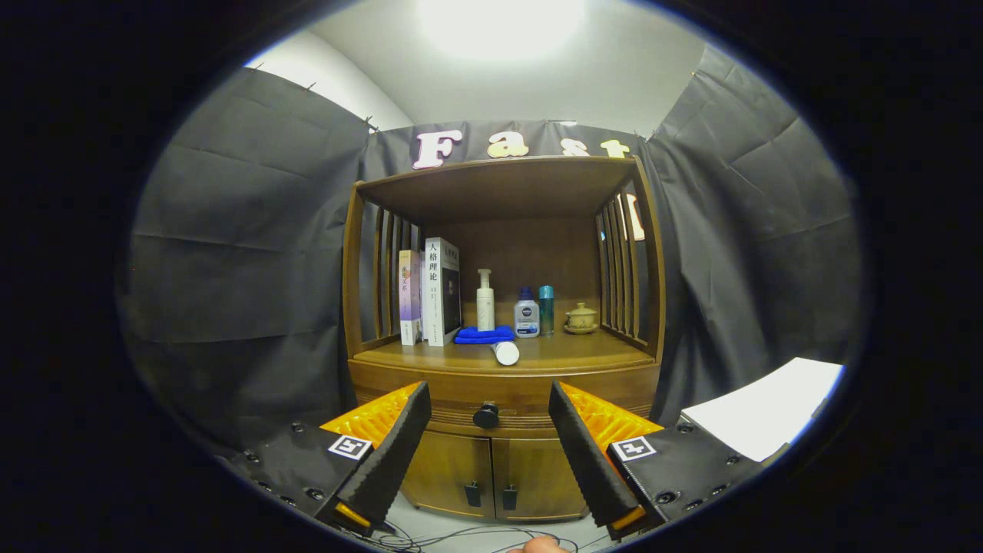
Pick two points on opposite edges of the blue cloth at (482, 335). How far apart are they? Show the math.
Actual size: about 15.3 cm
Edges: (455, 336), (513, 334)
Apparent size = sqrt((513 - 455)^2 + (336 - 334)^2) = 58 px
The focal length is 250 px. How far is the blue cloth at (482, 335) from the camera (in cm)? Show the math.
Depth = focal length * actual size / apparent size = 250 * 15.3 / 58 = 65.9 cm
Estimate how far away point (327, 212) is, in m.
0.967
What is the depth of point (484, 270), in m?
0.730
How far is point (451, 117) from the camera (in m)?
1.983
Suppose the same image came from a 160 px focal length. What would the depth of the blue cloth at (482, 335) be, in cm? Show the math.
Depth = focal length * actual size / apparent size = 160 * 15.3 / 58 = 42.2 cm
